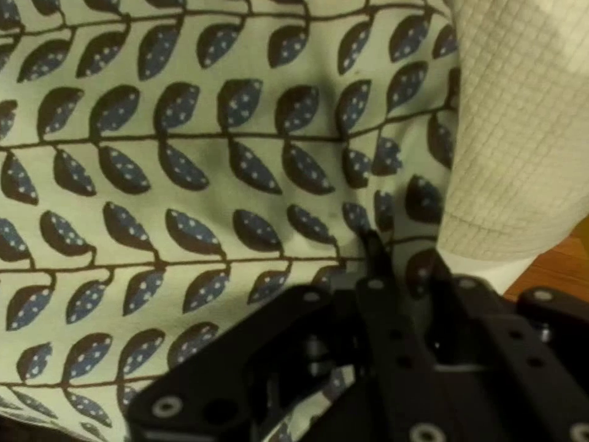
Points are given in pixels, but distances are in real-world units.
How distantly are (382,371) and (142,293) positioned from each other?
13.0 centimetres

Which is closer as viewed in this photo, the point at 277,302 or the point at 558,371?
the point at 558,371

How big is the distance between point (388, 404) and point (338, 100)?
11.4cm

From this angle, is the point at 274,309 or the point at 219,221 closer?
the point at 274,309

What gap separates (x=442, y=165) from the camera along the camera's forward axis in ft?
0.479

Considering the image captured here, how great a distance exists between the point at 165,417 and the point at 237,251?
0.329 feet

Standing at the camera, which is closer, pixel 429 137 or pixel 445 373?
pixel 445 373

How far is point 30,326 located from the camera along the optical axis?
7.89 inches

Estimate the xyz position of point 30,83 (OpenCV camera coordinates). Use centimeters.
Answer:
(-10.6, -5.5, 18.5)

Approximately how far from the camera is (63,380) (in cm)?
19.4

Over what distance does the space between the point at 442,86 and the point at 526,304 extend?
7.4 centimetres

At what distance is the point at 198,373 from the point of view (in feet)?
0.304

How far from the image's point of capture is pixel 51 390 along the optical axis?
197 mm

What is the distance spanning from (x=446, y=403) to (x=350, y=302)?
54 mm

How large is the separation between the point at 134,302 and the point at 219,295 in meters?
0.038

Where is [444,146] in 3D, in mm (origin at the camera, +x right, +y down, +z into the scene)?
(49, -24, 146)

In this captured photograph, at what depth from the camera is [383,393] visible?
0.077 meters

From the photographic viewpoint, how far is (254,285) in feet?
0.584

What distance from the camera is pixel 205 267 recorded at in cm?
18.2

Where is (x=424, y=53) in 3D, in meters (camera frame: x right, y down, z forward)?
(0.043, -0.056, 0.148)

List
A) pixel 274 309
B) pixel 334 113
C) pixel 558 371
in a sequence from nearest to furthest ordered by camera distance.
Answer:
pixel 558 371 < pixel 274 309 < pixel 334 113

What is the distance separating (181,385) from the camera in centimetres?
9.0

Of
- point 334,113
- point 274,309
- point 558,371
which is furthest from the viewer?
point 334,113
